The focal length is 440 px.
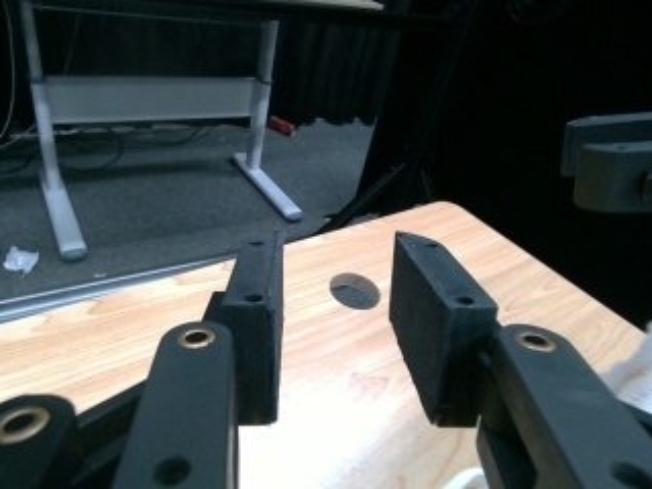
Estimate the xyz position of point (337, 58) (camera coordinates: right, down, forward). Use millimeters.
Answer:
(52, -952, 2261)

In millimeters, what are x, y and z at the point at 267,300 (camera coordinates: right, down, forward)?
(-10, 10, 75)

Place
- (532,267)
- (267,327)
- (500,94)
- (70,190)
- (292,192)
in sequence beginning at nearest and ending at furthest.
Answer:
(267,327) → (532,267) → (500,94) → (70,190) → (292,192)

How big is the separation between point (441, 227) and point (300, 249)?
0.195 m

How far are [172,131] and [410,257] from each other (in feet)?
6.874

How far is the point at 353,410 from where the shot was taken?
324mm

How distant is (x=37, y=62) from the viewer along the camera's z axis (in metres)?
1.181

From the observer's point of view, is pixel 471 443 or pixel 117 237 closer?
pixel 471 443

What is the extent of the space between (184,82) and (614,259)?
1383 mm

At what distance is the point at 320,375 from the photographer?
340mm

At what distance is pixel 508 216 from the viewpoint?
4.359 ft

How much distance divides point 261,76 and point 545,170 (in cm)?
100.7

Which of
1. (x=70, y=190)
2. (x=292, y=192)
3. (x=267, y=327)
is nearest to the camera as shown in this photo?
(x=267, y=327)

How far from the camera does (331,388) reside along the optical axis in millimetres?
334

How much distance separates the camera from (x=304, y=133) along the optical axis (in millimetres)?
2334

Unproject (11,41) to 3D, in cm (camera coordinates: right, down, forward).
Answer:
(-104.2, -67.2, 138.3)

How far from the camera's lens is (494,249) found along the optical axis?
543mm

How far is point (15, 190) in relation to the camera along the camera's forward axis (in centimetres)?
140.7

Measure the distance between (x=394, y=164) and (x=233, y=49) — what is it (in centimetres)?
86.2

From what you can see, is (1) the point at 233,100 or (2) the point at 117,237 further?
(1) the point at 233,100

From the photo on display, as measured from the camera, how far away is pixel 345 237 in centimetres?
49.5

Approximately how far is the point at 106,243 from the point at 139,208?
212 millimetres
